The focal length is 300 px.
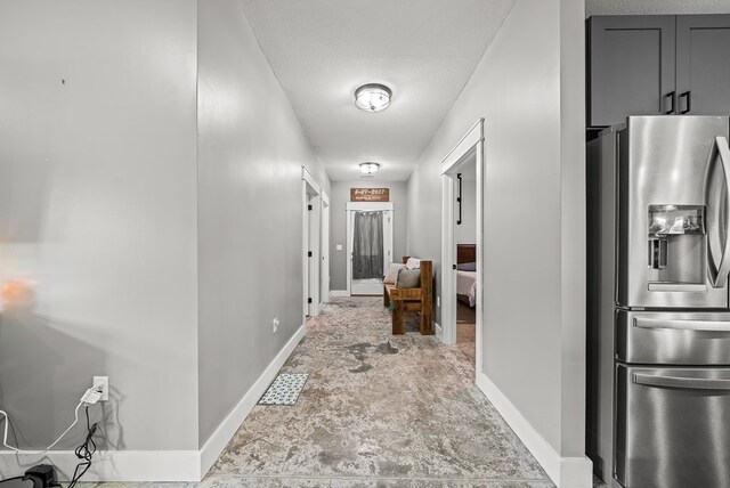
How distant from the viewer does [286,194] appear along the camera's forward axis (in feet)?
9.77

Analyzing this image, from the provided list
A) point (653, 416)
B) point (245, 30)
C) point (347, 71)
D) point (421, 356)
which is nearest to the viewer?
point (653, 416)

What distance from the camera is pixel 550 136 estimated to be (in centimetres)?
148

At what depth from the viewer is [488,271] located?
2254 millimetres

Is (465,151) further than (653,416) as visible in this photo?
Yes

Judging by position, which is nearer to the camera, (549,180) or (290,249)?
(549,180)

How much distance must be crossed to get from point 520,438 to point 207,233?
2046 millimetres

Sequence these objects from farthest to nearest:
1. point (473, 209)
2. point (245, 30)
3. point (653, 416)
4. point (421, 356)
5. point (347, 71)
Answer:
point (473, 209)
point (421, 356)
point (347, 71)
point (245, 30)
point (653, 416)

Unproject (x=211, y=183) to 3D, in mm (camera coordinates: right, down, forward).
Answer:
(-789, -314, 1541)

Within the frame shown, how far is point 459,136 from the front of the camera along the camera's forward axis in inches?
115

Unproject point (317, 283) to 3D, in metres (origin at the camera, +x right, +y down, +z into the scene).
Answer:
(-0.80, 0.67, 5.07)

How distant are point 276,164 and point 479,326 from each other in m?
2.17

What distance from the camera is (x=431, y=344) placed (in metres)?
3.42

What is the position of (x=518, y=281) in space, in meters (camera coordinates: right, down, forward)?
(0.93, 0.22, 1.82)

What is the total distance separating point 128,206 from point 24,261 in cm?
57

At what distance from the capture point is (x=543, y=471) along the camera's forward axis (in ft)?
4.81

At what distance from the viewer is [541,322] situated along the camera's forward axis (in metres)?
1.57

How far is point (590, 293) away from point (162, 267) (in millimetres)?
2100

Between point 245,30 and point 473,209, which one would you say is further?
point 473,209

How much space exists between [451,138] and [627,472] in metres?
2.85

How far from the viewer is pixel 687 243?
1293 millimetres

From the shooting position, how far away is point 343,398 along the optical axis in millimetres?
2193

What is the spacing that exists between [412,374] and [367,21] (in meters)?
2.71
